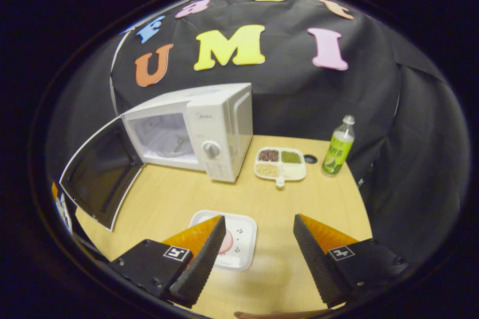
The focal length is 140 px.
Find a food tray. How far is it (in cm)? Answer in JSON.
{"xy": [282, 171], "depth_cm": 42.4}
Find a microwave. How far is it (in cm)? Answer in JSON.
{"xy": [187, 130], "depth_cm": 30.4}
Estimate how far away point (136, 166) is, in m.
0.404
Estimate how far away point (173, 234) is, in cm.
25.6
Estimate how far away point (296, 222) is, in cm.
13.4
